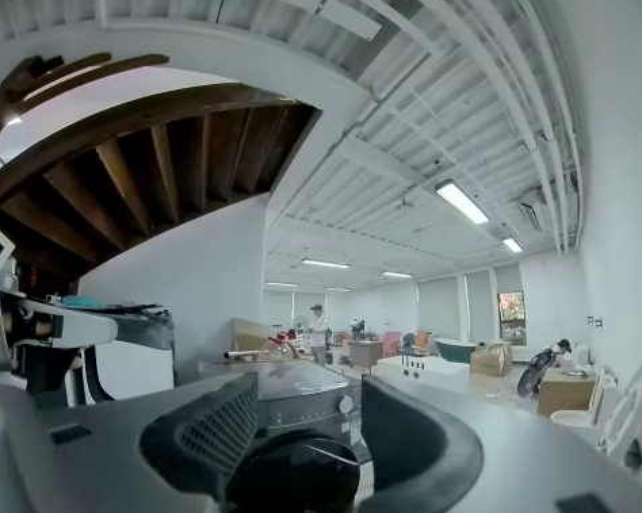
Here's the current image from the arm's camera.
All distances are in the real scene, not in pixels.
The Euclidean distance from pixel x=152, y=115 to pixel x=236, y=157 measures 2.4 ft.
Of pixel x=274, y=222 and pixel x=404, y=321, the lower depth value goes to pixel x=274, y=222.
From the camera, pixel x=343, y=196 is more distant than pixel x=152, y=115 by 6.2 ft.
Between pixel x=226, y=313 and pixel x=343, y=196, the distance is 6.2 ft.
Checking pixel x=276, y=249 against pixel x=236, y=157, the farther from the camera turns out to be pixel x=276, y=249.
